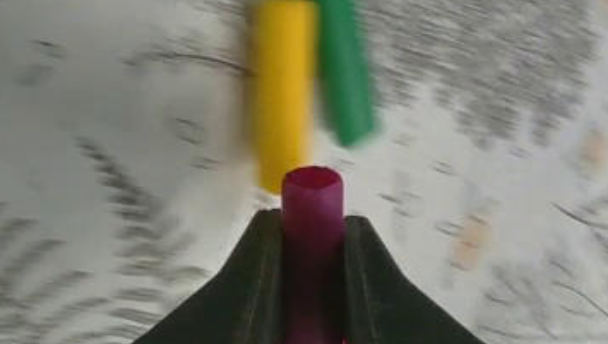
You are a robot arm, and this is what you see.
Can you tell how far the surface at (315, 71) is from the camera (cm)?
16.6 centimetres
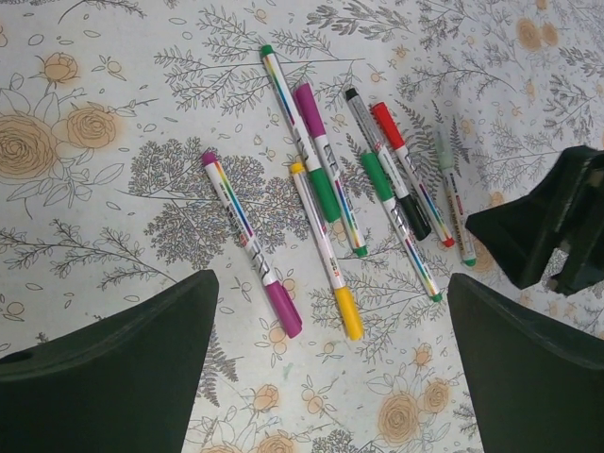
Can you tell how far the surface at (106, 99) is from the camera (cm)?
27.1 centimetres
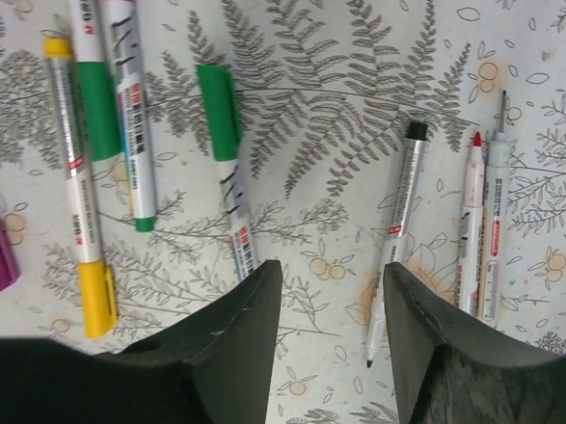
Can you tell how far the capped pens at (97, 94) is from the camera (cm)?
18.9 centimetres
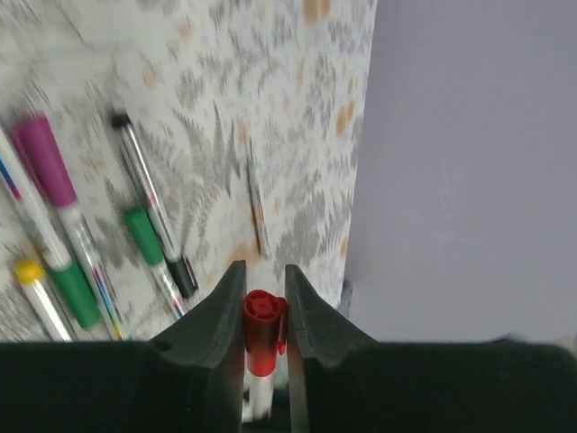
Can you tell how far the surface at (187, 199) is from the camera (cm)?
26.6 centimetres
